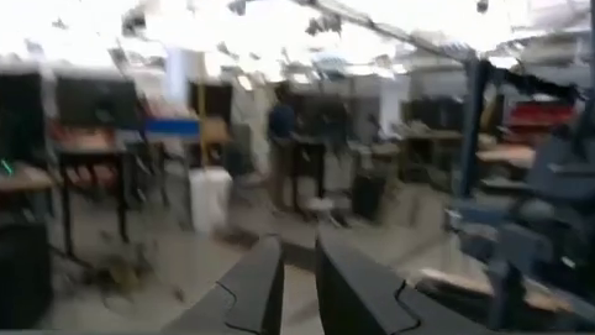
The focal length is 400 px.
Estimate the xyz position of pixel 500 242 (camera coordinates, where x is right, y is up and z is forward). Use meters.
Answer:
(0.216, -0.081, 0.444)

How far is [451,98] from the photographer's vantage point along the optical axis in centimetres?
526.5

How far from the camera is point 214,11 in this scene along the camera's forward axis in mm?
4600

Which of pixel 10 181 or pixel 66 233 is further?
pixel 66 233

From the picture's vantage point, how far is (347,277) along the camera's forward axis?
0.257 feet

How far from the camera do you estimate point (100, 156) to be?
3.074 meters

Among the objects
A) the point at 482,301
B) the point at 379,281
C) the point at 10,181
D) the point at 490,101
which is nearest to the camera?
the point at 379,281

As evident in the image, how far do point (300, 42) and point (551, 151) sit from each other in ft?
15.970

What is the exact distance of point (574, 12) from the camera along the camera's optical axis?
4.191m

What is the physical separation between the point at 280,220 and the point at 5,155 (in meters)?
2.819

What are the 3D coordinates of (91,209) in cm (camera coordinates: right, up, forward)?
(-239.9, -48.7, 445.2)

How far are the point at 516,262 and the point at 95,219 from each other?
4.411 metres

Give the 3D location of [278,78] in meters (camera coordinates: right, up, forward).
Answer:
(-0.250, 1.101, 5.004)

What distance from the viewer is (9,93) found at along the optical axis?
8.254 feet

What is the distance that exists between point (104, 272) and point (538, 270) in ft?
10.275

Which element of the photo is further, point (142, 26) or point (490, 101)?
point (142, 26)

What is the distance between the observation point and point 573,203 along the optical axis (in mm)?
389

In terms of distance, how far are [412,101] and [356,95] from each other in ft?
2.411

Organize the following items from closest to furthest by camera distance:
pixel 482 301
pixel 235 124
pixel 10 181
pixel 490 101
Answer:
pixel 482 301, pixel 490 101, pixel 10 181, pixel 235 124

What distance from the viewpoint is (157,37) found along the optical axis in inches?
171.74

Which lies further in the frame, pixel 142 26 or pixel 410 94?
pixel 410 94

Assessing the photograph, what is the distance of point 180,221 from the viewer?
14.422 ft

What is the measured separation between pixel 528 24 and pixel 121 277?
15.207ft
